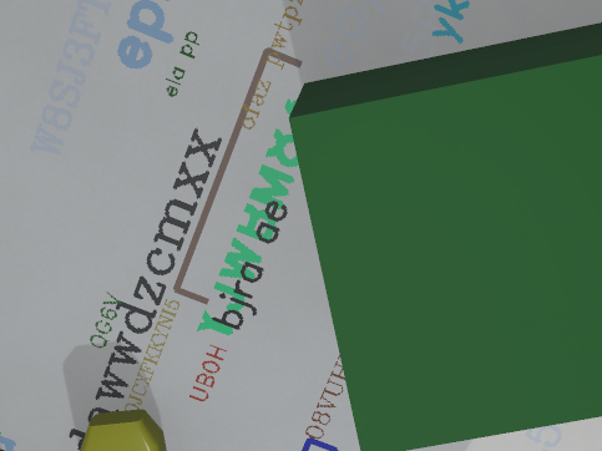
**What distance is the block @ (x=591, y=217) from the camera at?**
13.6 centimeters

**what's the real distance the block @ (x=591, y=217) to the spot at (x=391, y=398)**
4.3 centimeters

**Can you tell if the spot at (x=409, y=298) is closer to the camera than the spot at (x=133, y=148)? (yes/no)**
Yes

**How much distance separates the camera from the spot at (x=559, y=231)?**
13.7 centimeters

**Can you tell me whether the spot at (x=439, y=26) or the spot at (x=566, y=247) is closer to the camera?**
The spot at (x=566, y=247)

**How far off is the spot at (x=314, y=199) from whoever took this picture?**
13.7 centimeters

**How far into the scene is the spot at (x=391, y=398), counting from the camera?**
14.5 centimeters

